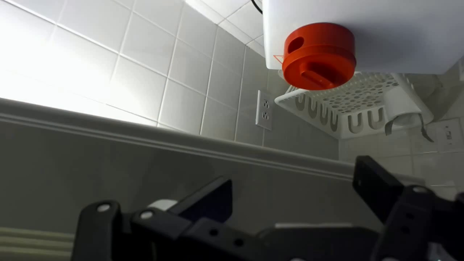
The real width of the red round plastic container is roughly 11.2 cm.
